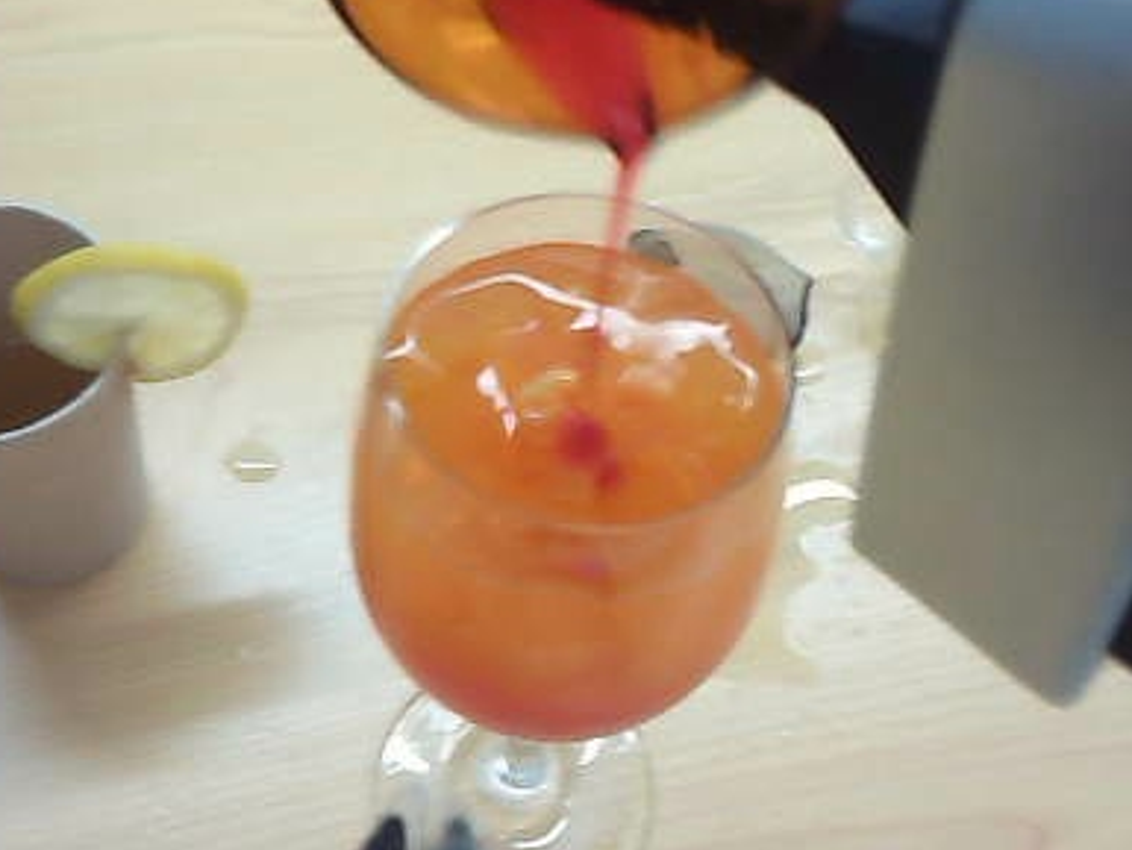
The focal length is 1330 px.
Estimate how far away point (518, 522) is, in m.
0.194
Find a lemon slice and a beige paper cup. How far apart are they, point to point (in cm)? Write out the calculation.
Lemon slice: at (148, 304), depth: about 32.2 cm
Beige paper cup: at (10, 439), depth: about 31.0 cm
Offset in the image plane: about 4.2 cm
Depth offset = 32.2 - 31.0 = 1.2 cm
Total distance = sqrt(offset in the image plane^2 + depth offset^2) = sqrt(4.2^2 + 1.2^2) = 4.4 cm
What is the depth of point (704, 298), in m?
0.220
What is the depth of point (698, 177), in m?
0.510
